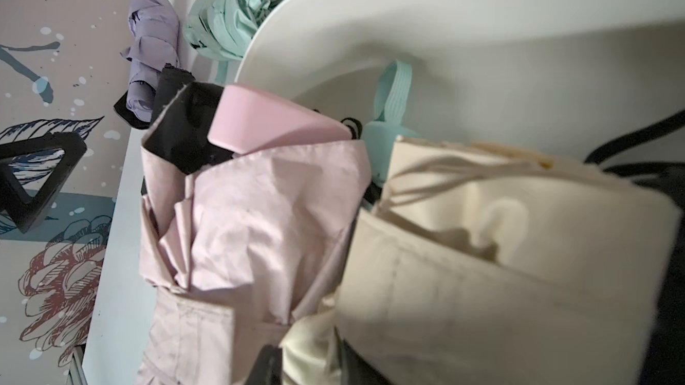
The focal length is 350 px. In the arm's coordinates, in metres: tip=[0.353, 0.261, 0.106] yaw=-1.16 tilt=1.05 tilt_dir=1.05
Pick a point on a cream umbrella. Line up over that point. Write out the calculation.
Cream umbrella: pixel (480, 264)
Spot straight below the gripper: (313, 360)
Gap right in the image ≈ 0.050 m
Gap up in the image ≈ 0.023 m
Image right, in the arm's axes = (cos(yaw), sin(yaw)) = (cos(-1.16), sin(-1.16)) = (0.399, -0.917)
Image up, in the arm's axes = (-sin(yaw), cos(yaw)) = (0.917, 0.399)
Move = gap right × image right + gap up × image up = 0.050 × (0.399, -0.917) + 0.023 × (0.917, 0.399) = (0.041, -0.037) m
Target = tip + move = (0.353, 0.261) + (0.041, -0.037) = (0.394, 0.224) m
Distance to move = √(0.041² + (-0.037)²) = 0.055 m
Lined up already (within 0.02 m)? 0.055 ≥ 0.02, so no
